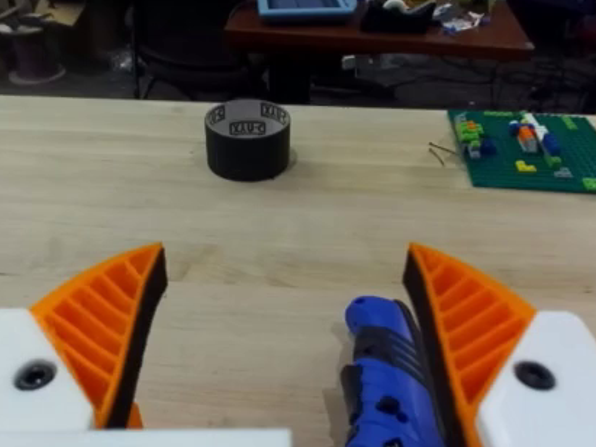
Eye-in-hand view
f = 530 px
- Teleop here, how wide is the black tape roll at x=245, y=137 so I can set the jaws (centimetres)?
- 8 centimetres.
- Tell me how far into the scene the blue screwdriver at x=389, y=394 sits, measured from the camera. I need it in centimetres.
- 28 centimetres.
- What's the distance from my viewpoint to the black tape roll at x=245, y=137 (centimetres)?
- 50 centimetres.
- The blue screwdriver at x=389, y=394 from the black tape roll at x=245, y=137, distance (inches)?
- 11 inches.
